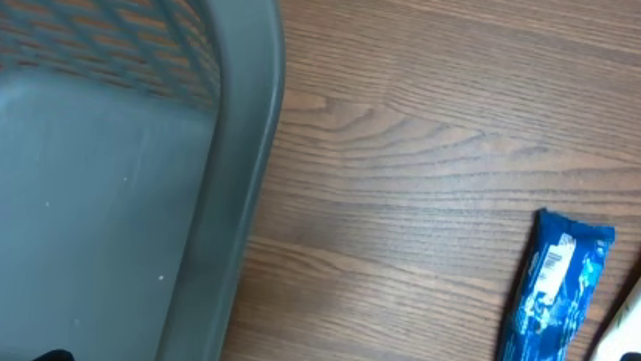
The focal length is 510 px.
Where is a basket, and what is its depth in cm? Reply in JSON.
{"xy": [62, 47], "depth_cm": 32.8}
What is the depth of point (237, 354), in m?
0.414
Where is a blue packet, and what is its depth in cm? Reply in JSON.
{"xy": [572, 247], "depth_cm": 38.4}
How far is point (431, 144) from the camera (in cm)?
41.4
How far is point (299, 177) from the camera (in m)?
0.415
